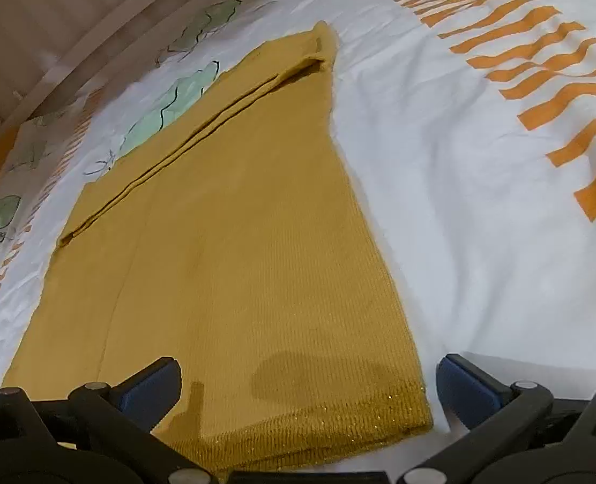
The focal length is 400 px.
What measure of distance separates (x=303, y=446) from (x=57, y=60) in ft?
4.83

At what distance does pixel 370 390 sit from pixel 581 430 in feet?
0.24

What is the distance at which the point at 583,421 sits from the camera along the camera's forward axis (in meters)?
0.06

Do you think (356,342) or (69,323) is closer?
(356,342)

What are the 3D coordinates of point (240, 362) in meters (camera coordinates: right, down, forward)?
(-0.024, 0.050, 0.162)

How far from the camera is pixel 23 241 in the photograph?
0.64 metres

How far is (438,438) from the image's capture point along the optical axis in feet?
0.35

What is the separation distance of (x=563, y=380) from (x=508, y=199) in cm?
7.9

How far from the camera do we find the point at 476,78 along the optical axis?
211 mm

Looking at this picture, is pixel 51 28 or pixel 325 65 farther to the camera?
pixel 51 28

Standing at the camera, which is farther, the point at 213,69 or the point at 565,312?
the point at 213,69

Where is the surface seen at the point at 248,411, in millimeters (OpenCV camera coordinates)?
(-19, 65, 143)

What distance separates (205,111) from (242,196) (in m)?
0.22

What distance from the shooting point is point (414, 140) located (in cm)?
20.4

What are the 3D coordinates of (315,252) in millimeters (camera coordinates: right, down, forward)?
(8, 5, 179)

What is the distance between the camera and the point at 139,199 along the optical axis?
377mm

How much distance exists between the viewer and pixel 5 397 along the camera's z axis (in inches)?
2.75

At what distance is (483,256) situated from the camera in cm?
13.8

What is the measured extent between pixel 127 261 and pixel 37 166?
0.86 metres

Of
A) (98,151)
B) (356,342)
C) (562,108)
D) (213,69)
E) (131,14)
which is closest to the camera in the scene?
(356,342)

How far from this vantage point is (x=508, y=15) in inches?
9.49

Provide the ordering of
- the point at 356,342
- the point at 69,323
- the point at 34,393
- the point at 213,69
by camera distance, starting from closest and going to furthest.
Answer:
the point at 356,342 → the point at 34,393 → the point at 69,323 → the point at 213,69

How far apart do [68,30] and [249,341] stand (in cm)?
138.7
